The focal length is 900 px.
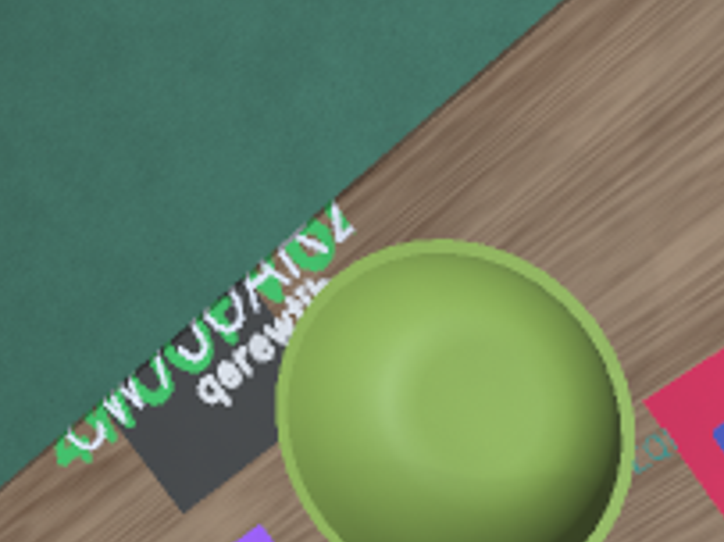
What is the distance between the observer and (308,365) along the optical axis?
226 millimetres

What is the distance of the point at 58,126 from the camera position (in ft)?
4.78

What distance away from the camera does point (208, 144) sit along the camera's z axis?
1353 millimetres

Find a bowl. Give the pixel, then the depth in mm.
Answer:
(454,422), 231 mm

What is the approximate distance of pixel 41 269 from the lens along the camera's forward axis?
1497 millimetres

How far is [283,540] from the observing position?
262mm
